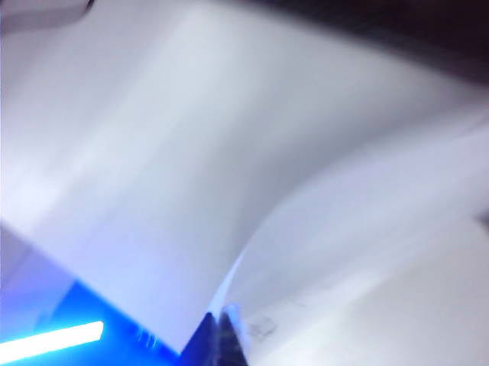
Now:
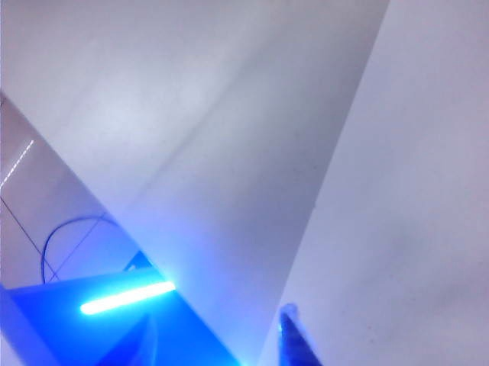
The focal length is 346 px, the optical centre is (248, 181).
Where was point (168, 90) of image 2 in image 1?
[62, 167]
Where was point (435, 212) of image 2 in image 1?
[200, 208]
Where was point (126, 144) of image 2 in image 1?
[37, 200]
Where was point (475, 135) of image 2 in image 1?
[211, 172]
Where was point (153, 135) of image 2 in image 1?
[54, 192]
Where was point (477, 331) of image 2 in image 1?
[223, 256]
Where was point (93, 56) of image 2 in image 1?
[13, 152]
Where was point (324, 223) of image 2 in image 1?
[153, 222]
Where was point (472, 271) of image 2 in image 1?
[217, 230]
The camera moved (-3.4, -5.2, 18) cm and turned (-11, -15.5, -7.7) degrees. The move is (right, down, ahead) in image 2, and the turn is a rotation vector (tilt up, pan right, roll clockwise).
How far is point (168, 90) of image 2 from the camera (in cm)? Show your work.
Same point in image 1: (62, 167)
Lens distortion: small
Corrected for the turn = (62, 167) rotated by (11, 15.5, 7.7) degrees = (173, 86)
Disparity in x = 173 - 168 = 5 px, too small to triangulate
Depth: about 19.1 cm
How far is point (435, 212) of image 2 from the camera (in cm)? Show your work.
Same point in image 1: (200, 208)
Lens distortion: small
Corrected for the turn = (200, 208) rotated by (11, 15.5, 7.7) degrees = (296, 141)
Disparity in x = 296 - 435 = -139 px
Pixels from centre = 296 - 248 = 48 px
Depth = (focal length * move right - pixels from centre * move ahead) / disparity = (346 * (-3.4) - 48 * 18) / (-139) = (-1176.4 - 864) / (-139) = -2040.4 / (-139) = 14.7 cm
